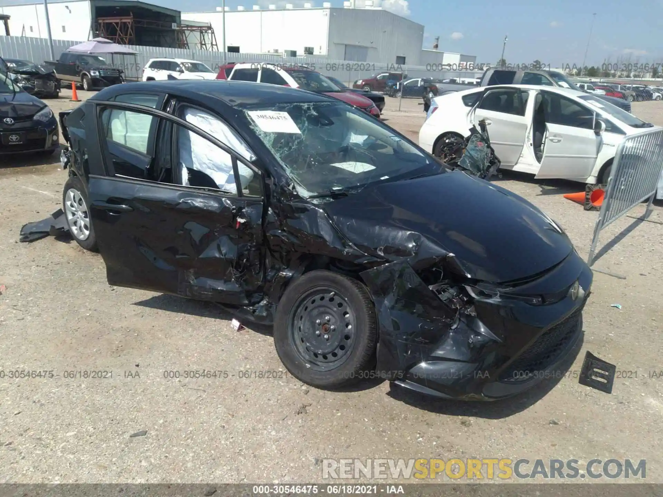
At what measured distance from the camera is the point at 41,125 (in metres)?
8.47

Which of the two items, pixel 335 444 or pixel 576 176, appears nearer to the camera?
pixel 335 444

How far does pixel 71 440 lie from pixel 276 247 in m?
1.58

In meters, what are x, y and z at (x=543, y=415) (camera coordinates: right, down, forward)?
(1.27, 1.00, 3.01)

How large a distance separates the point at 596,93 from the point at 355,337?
2314 cm

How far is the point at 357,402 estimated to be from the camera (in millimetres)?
3057

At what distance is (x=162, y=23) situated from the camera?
46.1 meters

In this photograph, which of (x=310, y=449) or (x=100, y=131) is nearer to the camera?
(x=310, y=449)

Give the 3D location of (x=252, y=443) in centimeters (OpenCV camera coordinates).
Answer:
(-43, 106, 272)

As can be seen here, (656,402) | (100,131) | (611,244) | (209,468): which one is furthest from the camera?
(611,244)

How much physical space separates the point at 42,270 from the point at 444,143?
6.97 m

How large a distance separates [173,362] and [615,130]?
7.51m

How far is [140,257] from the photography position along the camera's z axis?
12.2ft

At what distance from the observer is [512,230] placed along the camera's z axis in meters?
3.13

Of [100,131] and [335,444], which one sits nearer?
[335,444]

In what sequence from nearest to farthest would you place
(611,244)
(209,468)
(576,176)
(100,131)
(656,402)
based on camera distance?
1. (209,468)
2. (656,402)
3. (100,131)
4. (611,244)
5. (576,176)

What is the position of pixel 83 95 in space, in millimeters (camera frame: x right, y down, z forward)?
(-10291, -6329, 20812)

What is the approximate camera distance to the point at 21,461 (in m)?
2.57

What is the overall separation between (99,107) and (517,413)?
382 centimetres

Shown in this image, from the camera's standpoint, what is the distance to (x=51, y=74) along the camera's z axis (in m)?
18.5

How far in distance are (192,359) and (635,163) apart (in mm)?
5034

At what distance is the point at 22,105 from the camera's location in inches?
329

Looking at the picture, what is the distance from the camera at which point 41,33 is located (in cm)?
5462
